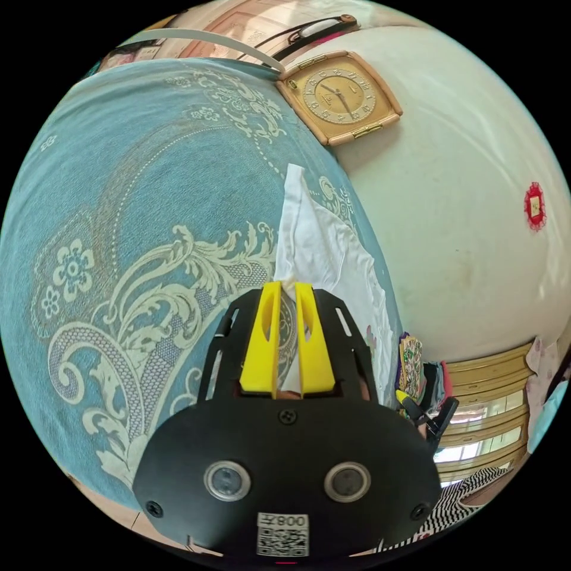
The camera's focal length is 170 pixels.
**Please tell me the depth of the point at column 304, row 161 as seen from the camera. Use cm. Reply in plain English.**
About 40.5 cm from the camera.

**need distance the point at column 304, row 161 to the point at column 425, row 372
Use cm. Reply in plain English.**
Roughly 197.3 cm.

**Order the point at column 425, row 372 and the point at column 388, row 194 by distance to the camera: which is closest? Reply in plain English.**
Should be the point at column 388, row 194.

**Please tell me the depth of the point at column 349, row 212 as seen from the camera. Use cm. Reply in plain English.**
Depth: 60.3 cm.

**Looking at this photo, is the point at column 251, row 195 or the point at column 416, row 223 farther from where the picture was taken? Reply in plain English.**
The point at column 416, row 223, I'd say.

